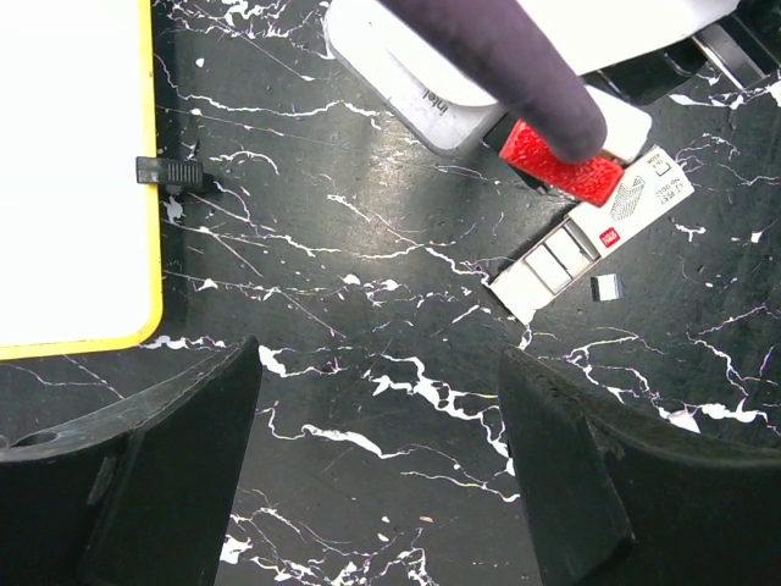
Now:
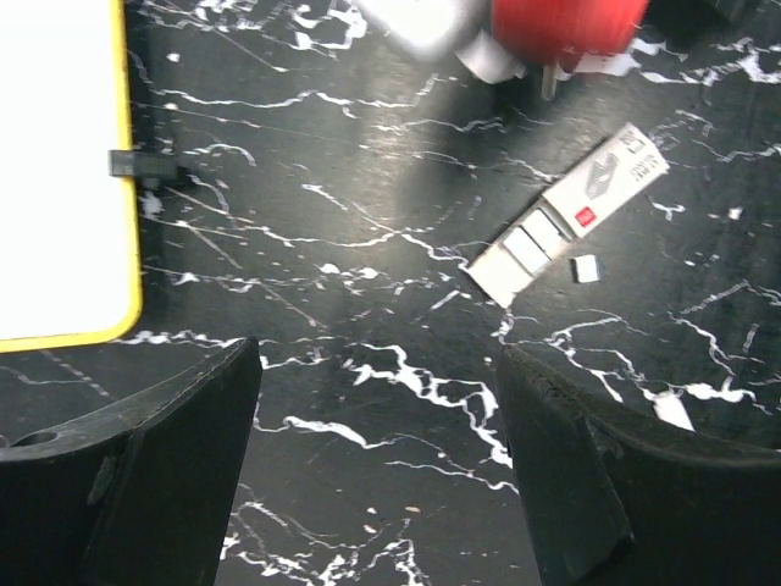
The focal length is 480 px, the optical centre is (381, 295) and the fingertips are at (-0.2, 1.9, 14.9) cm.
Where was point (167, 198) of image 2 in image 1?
[190, 204]
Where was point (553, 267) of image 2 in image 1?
[574, 285]
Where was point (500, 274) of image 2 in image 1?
[522, 290]
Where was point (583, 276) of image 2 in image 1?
[604, 294]
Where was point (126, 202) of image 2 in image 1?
[150, 207]
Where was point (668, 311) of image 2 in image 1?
[686, 332]
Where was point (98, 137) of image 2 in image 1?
[123, 140]
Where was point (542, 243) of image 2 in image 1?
[564, 261]
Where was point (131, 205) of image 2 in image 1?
[155, 211]
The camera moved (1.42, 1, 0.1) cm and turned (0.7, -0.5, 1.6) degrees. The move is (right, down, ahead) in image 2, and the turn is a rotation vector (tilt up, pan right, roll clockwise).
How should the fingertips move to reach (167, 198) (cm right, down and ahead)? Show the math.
Same point in image 1: (190, 204)
Lens distortion: small
Without the rotation = (190, 204) rotated by (-0.7, 0.5, -1.6) degrees = (193, 216)
Parallax in x = 193 - 167 = 26 px
Pixels from centre = 193 - 381 = -188 px
Depth = (focal length * move right - pixels from centre * move ahead) / parallax = (480 * 1.42 - (-188) * 0.1) / 26 = (681.6 - (-18.8)) / 26 = 700.4 / 26 = 26.9 cm
Right of the camera = (x - centre x) * depth / focal length = (167 - 381) * 26.9 / 480 = -12.0 cm
Down from the camera = (y - centre y) * depth / focal length = (198 - 295) * 26.9 / 480 = -5.4 cm
From the fingertips = (right, down, depth) - fingertips = (-12.0, -5.4, 26.9) - (-0.2, 1.9, 14.9) = (-11.8, -7.3, 12.0) cm
Would the fingertips close on that exact spot? no
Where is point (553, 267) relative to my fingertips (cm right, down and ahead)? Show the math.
Same point in image 1: (574, 285)
Lens distortion: small
Without the rotation = (574, 285) rotated by (-0.7, 0.5, -1.6) degrees = (579, 285)
Parallax in x = 579 - 553 = 26 px
Pixels from centre = 579 - 381 = 198 px
Depth = (focal length * move right - pixels from centre * move ahead) / parallax = (480 * 1.42 - 198 * 0.1) / 26 = (681.6 - 19.8) / 26 = 661.8 / 26 = 25.5 cm
Right of the camera = (x - centre x) * depth / focal length = (553 - 381) * 25.5 / 480 = 9.1 cm
Down from the camera = (y - centre y) * depth / focal length = (267 - 295) * 25.5 / 480 = -1.5 cm
From the fingertips = (right, down, depth) - fingertips = (9.1, -1.5, 25.5) - (-0.2, 1.9, 14.9) = (9.3, -3.4, 10.6) cm
Would the fingertips close on that exact spot? no
